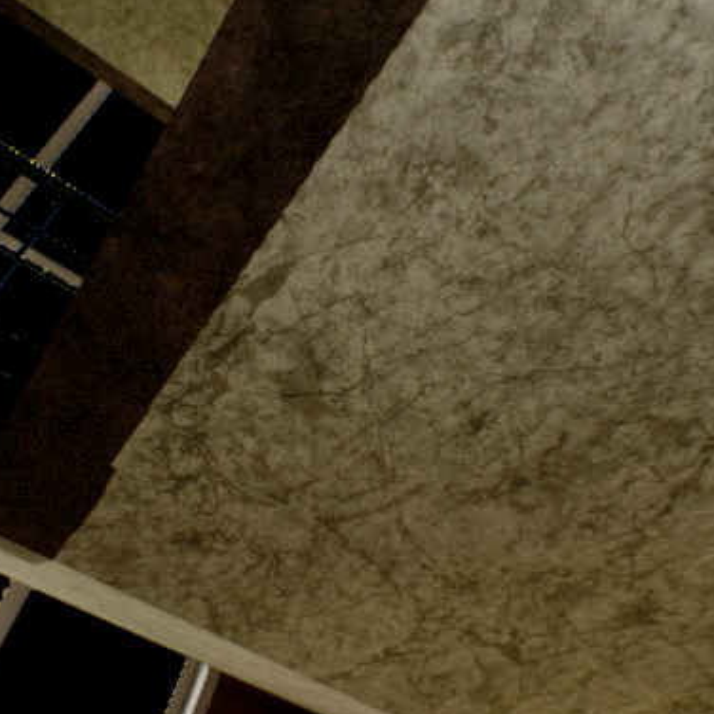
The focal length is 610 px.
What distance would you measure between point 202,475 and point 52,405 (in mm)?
349

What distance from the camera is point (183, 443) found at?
1247 millimetres

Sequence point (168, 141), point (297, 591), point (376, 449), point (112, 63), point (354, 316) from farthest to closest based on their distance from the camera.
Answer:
point (112, 63) > point (297, 591) > point (376, 449) > point (354, 316) > point (168, 141)

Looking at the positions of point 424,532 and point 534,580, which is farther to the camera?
point 534,580

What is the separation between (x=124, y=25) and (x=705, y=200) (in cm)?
437

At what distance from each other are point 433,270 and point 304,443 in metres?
0.45

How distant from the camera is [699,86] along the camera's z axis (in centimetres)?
97

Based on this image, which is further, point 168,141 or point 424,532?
point 424,532

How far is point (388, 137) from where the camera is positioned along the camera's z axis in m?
0.97

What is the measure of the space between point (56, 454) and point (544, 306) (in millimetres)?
1031

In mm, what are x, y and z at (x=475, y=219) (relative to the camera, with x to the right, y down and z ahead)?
(188, -228, 1044)

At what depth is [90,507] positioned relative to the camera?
1.32m

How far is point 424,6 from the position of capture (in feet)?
2.89

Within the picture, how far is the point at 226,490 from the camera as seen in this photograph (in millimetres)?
1320

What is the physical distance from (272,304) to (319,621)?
2.96 feet

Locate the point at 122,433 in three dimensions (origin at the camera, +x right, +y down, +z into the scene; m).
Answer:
(-0.50, 0.16, 1.23)

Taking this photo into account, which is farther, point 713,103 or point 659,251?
point 659,251

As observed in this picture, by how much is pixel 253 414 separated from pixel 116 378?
0.28 metres

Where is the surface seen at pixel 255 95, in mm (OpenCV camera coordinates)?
(-160, -399, 918)

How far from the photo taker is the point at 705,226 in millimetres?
1081

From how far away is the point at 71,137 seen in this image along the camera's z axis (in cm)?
444

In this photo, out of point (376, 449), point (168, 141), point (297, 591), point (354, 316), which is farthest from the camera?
point (297, 591)

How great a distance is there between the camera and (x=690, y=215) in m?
1.07
